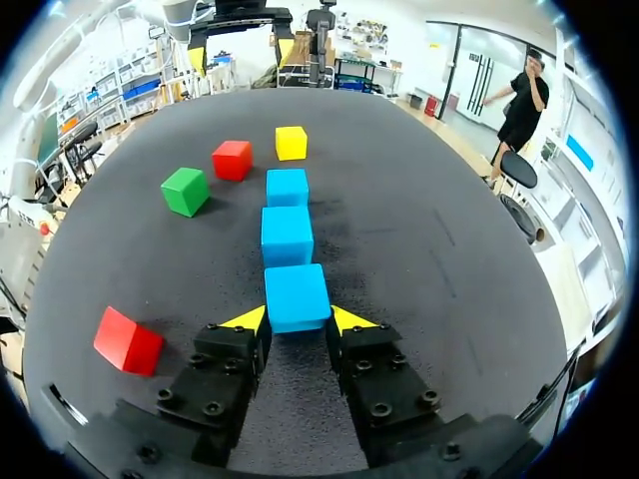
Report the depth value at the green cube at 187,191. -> 15.0 cm.
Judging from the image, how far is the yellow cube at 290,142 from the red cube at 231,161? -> 6.7 cm.
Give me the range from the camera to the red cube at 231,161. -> 18.3 cm.
